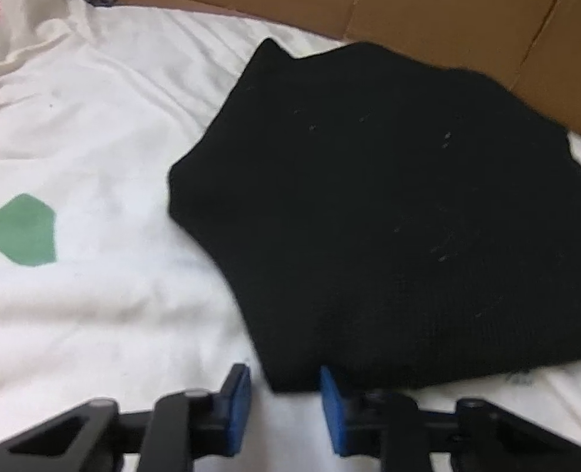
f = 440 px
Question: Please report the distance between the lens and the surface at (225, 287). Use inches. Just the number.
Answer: 7.2

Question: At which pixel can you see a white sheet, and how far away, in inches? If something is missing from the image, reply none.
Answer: (53, 315), 6.1 inches

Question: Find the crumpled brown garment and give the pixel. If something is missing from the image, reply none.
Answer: none

